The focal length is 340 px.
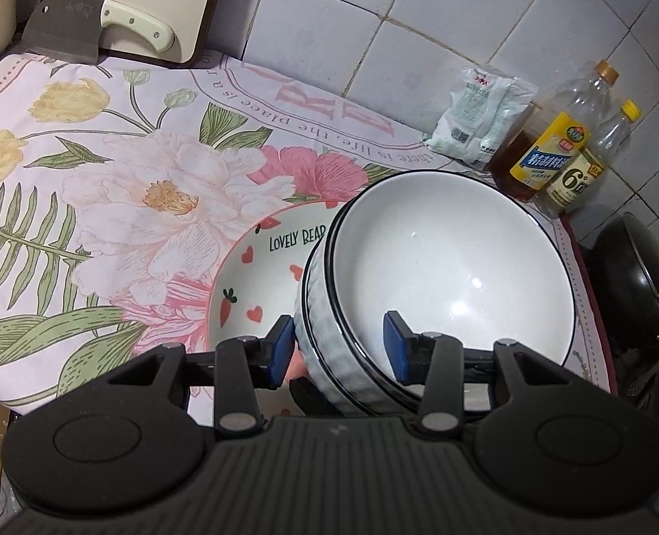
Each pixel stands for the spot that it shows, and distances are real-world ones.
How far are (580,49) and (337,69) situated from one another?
352 millimetres

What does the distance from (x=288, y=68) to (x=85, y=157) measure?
0.289 metres

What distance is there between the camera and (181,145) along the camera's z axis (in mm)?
288

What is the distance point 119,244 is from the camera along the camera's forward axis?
0.223 metres

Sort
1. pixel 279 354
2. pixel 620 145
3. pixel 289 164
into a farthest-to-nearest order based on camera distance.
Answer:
1. pixel 620 145
2. pixel 289 164
3. pixel 279 354

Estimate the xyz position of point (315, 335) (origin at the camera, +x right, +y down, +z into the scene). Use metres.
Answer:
(-0.006, 0.029, 0.146)

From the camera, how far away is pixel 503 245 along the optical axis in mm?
177

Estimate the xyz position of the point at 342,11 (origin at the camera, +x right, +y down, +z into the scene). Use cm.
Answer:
(1.4, -30.7, 33.2)

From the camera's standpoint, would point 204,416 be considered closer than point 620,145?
Yes

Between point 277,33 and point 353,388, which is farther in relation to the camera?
point 277,33

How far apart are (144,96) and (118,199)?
0.144 metres

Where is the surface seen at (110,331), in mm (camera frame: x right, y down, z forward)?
(-144, 45, 192)

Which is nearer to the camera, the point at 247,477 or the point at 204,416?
the point at 247,477

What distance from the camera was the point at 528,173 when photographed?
434 millimetres

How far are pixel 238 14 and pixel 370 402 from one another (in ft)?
1.460

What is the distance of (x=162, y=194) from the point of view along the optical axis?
0.844 ft

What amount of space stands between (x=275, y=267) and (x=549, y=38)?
44.8cm

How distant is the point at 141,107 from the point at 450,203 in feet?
1.031

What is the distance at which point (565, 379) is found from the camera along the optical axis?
0.069m

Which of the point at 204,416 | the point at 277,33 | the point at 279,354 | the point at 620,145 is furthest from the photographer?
the point at 620,145

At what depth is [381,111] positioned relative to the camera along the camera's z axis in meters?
0.450

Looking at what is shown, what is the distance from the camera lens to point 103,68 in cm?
29.5

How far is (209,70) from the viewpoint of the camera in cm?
35.1
